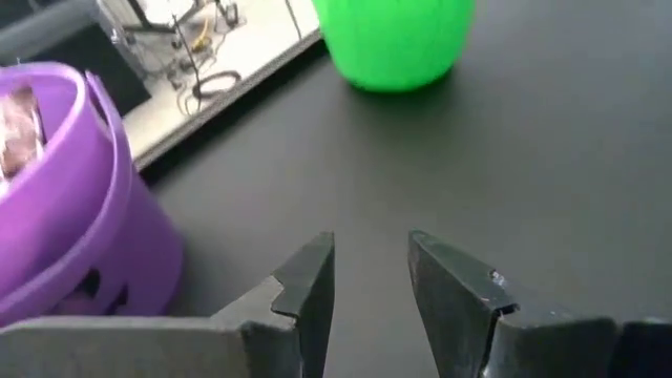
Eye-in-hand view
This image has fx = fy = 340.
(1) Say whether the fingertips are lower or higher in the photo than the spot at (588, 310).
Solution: higher
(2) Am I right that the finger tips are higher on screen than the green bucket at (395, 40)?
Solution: no
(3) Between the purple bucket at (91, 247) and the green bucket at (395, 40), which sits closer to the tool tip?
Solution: the purple bucket
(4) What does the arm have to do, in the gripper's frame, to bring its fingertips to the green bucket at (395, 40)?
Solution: right 1.2 inches, up 3.0 inches and forward 6.8 inches
